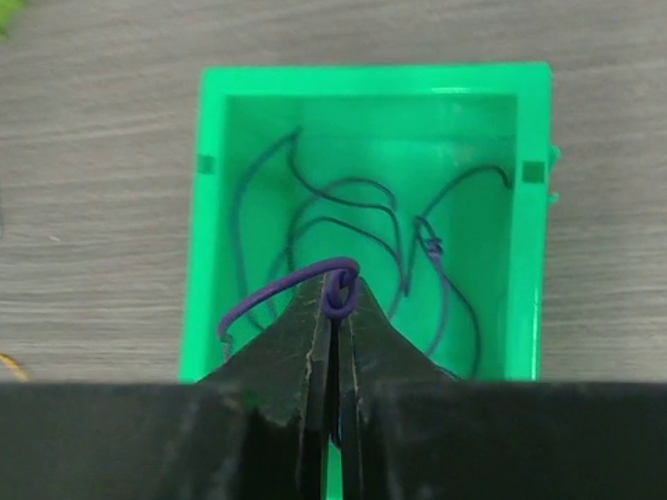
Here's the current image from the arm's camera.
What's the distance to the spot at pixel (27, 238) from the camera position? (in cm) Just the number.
32.6
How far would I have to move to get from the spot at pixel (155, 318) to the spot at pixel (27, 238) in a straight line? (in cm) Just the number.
8.8
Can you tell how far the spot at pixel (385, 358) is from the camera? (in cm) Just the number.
9.1
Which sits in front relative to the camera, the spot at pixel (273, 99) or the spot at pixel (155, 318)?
spot at pixel (273, 99)
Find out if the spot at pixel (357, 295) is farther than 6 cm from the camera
yep
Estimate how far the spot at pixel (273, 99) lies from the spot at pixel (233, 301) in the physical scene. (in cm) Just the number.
7.5
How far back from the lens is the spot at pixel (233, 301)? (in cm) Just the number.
22.5
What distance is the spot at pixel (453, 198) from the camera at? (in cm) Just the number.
26.6
